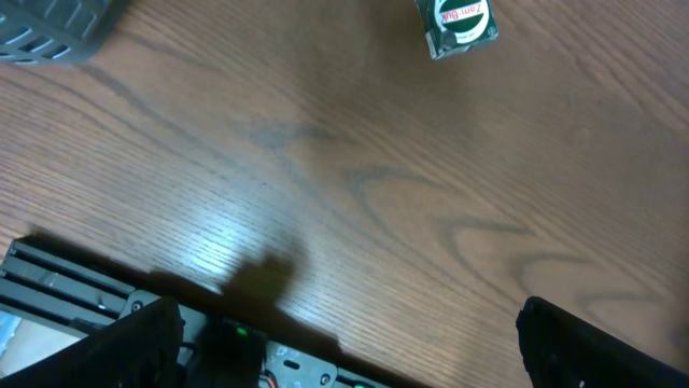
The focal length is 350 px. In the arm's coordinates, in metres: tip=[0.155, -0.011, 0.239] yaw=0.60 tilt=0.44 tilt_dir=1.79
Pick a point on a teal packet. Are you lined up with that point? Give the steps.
Teal packet: at (460, 26)
Spot straight below the gripper: (301, 215)
Error right in the image ~ 0.143 m
Error up in the image ~ 0.179 m
Image right, in the arm's axes = (cos(yaw), sin(yaw)) = (cos(0.60), sin(0.60)) = (0.825, 0.565)
Image up, in the arm's axes = (-sin(yaw), cos(yaw)) = (-0.565, 0.825)
Move = error right * image right + error up * image up = 0.143 * (0.825, 0.565) + 0.179 * (-0.565, 0.825) = (0.017, 0.228) m
Target = tip + move = (0.155, -0.011) + (0.017, 0.228) = (0.172, 0.217) m
Length of the move = sqrt(0.017**2 + 0.228**2) = 0.229 m
Lined up (within 0.02 m)? 0.229 >= 0.02, so no
